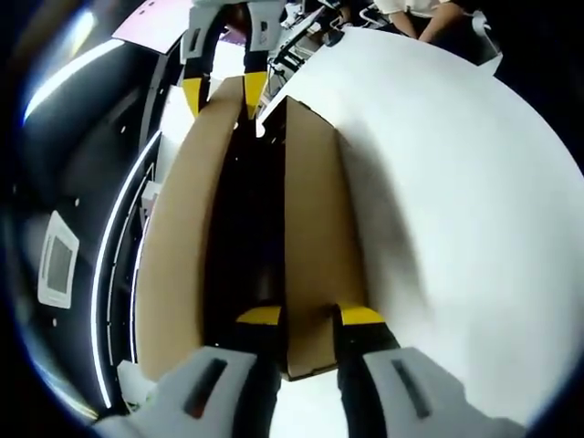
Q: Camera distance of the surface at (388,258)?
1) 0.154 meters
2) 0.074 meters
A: 1
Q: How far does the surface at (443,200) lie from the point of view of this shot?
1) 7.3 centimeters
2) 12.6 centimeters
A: 2
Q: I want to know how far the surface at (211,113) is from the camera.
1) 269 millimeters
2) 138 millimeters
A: 2
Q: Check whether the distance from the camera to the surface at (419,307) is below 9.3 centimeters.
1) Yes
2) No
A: 2
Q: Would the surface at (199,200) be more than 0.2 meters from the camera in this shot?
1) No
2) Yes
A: 1
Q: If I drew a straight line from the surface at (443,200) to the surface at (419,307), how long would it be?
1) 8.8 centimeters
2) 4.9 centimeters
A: 1
